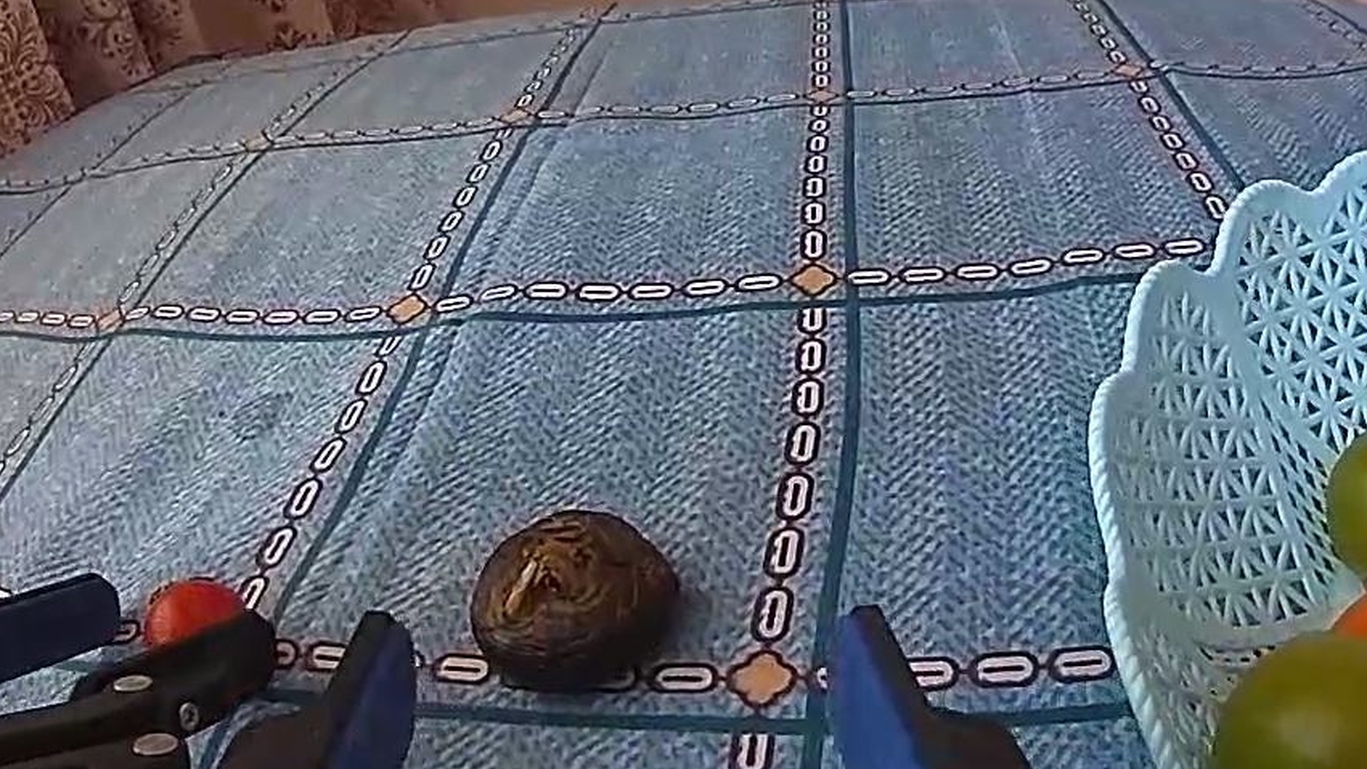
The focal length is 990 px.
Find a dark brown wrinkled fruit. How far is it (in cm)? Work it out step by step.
Location: (569, 606)
Edge pixels: (499, 673), (639, 533)
Apparent size = sqrt((639 - 499)^2 + (673 - 533)^2) = 198 px
Real size ≈ 4.0 cm
Distance from the camera = focal length * real size / apparent size = 990 * 4.0 / 198 = 20.0 cm
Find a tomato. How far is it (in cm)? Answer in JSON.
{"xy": [187, 606], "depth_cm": 20.2}
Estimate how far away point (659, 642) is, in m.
0.20
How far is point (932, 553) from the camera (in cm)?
20.1
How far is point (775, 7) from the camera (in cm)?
47.2
